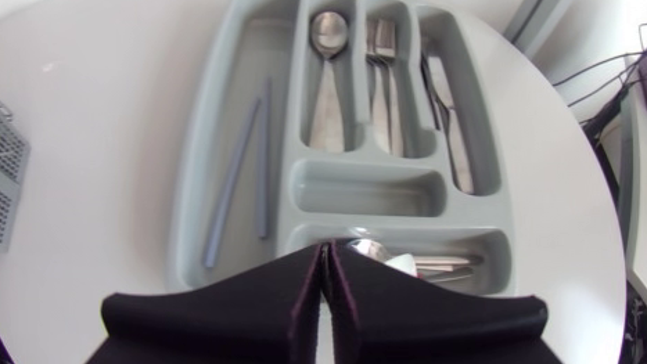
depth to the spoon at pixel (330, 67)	335 mm.
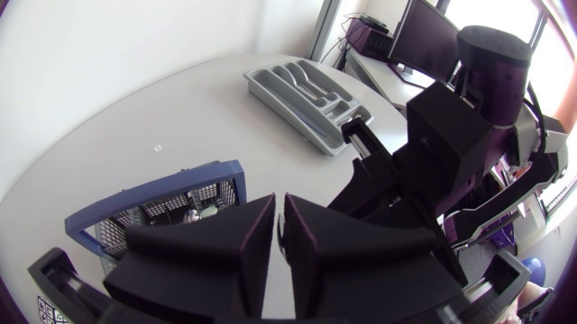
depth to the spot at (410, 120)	95 mm.
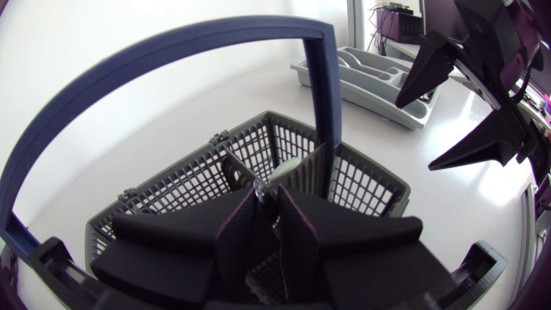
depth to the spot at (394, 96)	361 mm.
